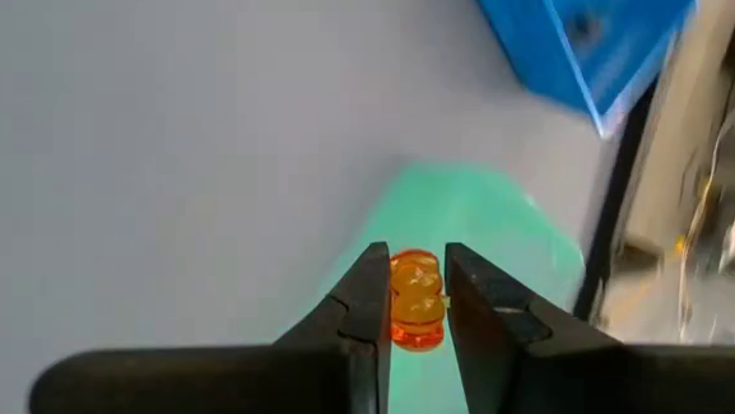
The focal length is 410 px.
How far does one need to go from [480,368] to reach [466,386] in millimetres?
12

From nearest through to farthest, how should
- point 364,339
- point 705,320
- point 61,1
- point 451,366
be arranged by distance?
point 364,339 < point 61,1 < point 451,366 < point 705,320

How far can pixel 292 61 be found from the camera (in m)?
0.195

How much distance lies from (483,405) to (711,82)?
481 mm

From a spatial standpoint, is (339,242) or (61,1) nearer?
(61,1)

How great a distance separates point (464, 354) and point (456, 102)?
19.2cm

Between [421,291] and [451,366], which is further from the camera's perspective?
[451,366]

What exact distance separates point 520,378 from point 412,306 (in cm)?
3.5

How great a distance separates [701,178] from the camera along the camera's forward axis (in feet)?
1.460

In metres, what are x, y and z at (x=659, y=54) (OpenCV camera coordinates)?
(0.191, -0.100, 0.262)

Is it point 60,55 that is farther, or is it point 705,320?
point 705,320

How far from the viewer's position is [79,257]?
0.573 feet

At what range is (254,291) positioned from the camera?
21.9cm

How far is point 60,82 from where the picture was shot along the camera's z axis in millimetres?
155

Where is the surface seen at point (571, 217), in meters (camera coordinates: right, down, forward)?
(0.173, 0.009, 0.346)

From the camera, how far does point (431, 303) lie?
0.095m

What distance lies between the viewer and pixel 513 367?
0.209 ft

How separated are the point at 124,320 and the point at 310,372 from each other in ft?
0.628

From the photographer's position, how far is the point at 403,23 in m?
0.218

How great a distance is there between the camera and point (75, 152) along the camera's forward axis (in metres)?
0.164

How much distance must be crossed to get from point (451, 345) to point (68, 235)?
24.6 cm

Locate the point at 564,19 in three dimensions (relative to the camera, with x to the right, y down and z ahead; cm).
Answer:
(13.3, -12.6, 27.2)

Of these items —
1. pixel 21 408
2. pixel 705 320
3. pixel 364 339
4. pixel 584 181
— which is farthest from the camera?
pixel 705 320
